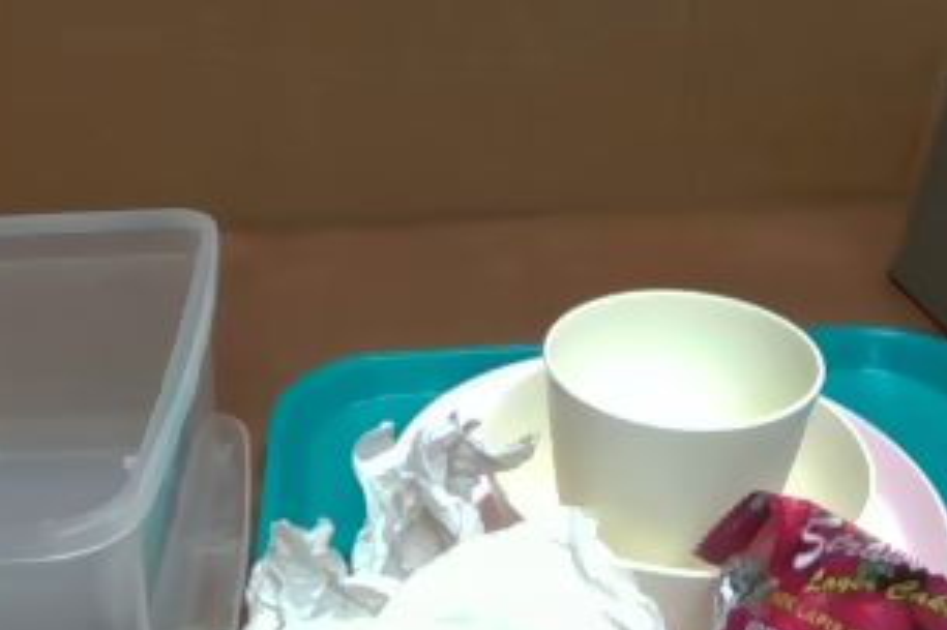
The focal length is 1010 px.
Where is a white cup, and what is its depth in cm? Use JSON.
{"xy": [687, 370], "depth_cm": 30.4}
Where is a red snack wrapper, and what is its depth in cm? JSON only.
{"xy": [839, 619], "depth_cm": 25.8}
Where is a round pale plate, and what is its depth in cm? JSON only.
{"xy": [901, 516], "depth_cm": 33.4}
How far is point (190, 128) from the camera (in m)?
0.59
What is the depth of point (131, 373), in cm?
40.6
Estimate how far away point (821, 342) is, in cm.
44.4
